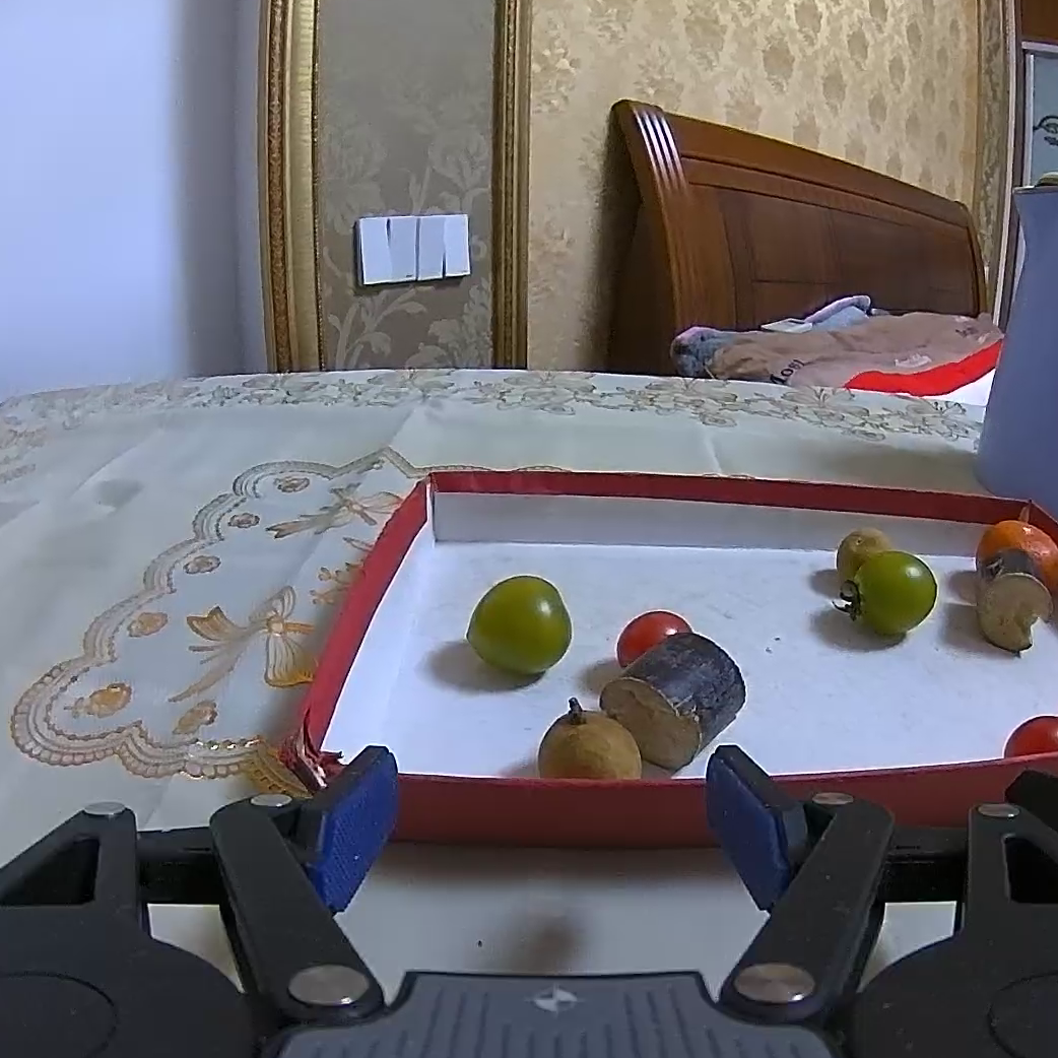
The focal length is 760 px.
If the red tomato located at <1043, 735> and the green tomato located at <518, 624> traded places in a tray, with the green tomato located at <518, 624> moving to where the red tomato located at <1043, 735> is, which way in the image would the green tomato located at <518, 624> move, right or left? -> right
To push the green tomato located at <518, 624> closer to the red tomato located at <1043, 735>, which way in the camera image should the gripper shove it, left or right? -> right
